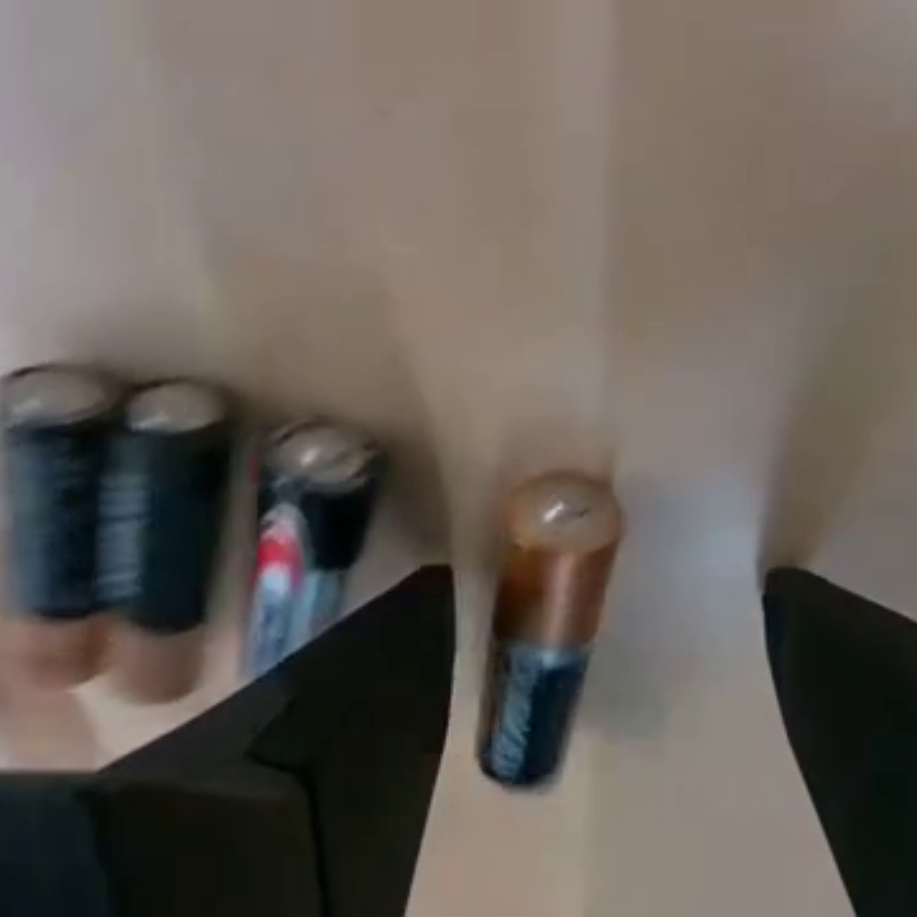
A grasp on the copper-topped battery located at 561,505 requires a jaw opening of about 13 millimeters.
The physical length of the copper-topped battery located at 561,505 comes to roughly 21 millimeters.
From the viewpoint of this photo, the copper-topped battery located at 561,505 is 99 millimeters away.
